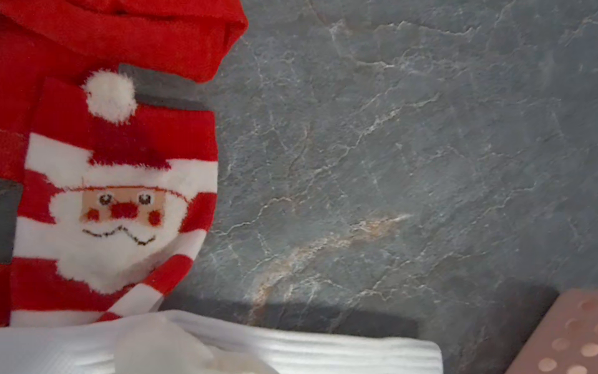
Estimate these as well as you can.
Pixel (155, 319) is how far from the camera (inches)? ~5.8 inches
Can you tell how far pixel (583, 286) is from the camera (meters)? ~0.301 meters
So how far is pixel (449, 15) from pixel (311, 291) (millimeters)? ~175 millimeters
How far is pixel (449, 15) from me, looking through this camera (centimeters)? ~27.1 centimeters
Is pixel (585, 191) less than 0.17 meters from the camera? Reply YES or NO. NO
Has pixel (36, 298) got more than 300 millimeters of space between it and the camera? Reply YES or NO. NO
